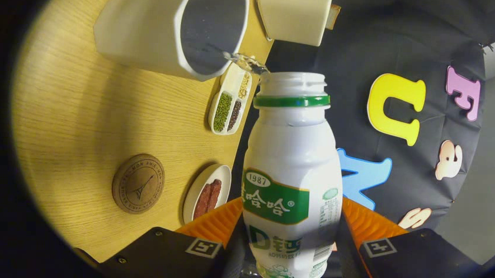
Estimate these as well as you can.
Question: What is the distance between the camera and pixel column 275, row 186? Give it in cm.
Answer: Close to 8.4 centimeters.

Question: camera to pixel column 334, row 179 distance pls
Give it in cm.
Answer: I'd estimate 8.6 centimeters.

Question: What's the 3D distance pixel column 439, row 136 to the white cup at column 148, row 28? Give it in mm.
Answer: That's roughly 1126 millimeters.

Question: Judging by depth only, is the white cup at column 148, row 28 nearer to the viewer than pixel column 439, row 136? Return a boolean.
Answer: true

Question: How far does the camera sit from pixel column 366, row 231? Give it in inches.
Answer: 3.1 inches or so.

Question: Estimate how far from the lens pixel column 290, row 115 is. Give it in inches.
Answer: Estimated at 3.2 inches.

